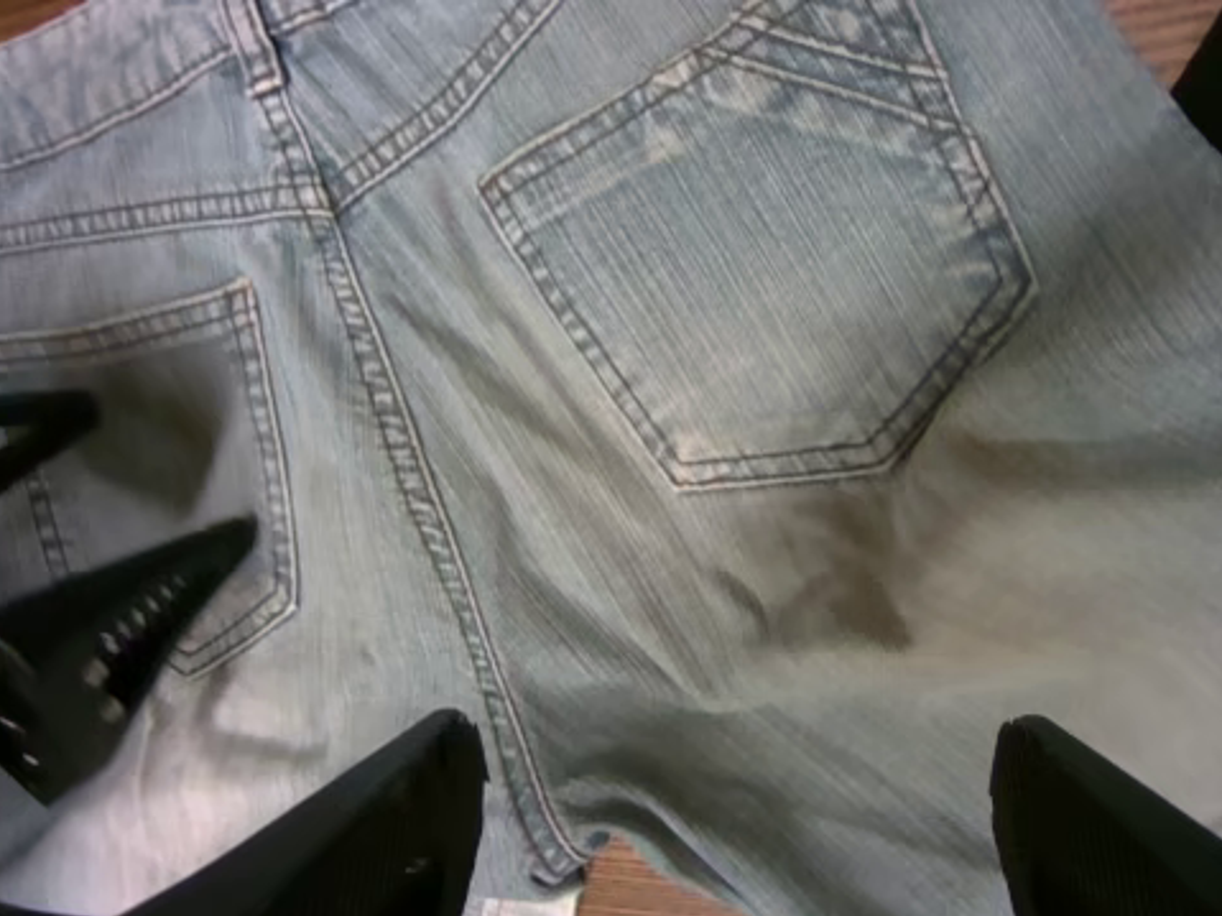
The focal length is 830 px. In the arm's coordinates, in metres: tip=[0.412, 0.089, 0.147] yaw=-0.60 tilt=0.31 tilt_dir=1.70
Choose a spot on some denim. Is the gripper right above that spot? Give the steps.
Denim: pixel (779, 396)
Where the gripper would land: (846, 471)
Offset right in the image ≈ -0.021 m
Offset up in the image ≈ 0.021 m
Image right, in the arm's axes = (cos(yaw), sin(yaw)) = (cos(-0.60), sin(-0.60)) = (0.825, -0.565)
Image up, in the arm's axes = (-sin(yaw), cos(yaw)) = (0.565, 0.825)
Move = offset right × image right + offset up × image up = -0.021 × (0.825, -0.565) + 0.021 × (0.565, 0.825) = (-0.005, 0.029) m
New position = tip + move = (0.412, 0.089) + (-0.005, 0.029) = (0.407, 0.118) m
Distance to move = √((-0.005)² + 0.029²) = 0.029 m
Lined up (within 0.02 m)? 0.029 ≥ 0.02, so no
